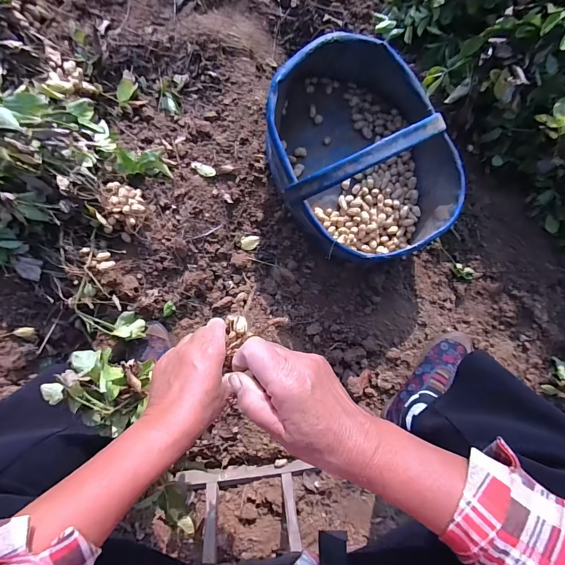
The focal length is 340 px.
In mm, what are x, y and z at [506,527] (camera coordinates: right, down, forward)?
(145, 159, 219)

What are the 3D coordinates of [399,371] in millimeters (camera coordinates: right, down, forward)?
(239, 181, 688)

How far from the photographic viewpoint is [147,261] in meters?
0.620

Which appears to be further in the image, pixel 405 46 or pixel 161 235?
pixel 405 46

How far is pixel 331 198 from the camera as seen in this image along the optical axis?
0.657 m

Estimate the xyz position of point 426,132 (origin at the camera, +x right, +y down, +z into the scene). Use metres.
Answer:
(0.207, -0.216, 0.485)

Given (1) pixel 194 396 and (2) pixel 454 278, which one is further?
(2) pixel 454 278

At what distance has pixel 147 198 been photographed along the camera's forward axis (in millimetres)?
629

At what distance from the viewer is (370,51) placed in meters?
0.563

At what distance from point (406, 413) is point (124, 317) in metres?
0.542

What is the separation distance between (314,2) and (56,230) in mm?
693

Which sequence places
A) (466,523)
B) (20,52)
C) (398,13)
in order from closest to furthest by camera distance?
(466,523) → (20,52) → (398,13)

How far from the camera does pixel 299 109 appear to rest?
0.637 metres

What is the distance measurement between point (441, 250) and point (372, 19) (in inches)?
20.47

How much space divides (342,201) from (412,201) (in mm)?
132

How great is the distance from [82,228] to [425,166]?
62.4cm

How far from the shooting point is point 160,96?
689mm

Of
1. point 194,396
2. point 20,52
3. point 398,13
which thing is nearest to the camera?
point 194,396

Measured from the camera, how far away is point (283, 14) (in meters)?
0.737

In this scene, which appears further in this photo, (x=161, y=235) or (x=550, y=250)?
(x=550, y=250)

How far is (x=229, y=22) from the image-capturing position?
71.6cm

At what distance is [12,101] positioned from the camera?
46.0 centimetres

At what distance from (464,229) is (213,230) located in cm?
53.4
